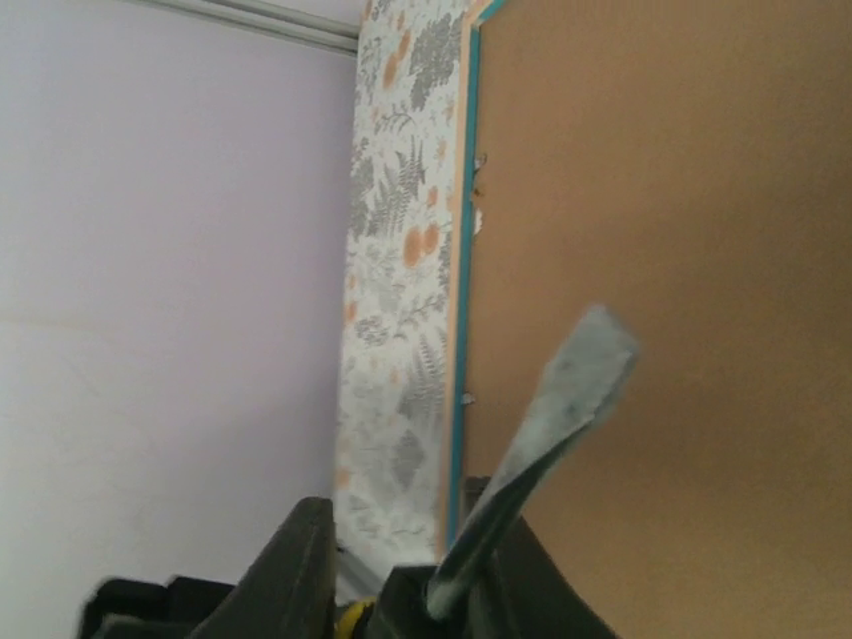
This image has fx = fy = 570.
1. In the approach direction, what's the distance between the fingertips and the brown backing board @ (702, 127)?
~19.9 centimeters
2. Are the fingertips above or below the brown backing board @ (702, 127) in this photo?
below
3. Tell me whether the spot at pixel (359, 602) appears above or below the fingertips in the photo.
below
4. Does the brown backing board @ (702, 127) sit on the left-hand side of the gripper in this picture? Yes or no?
no
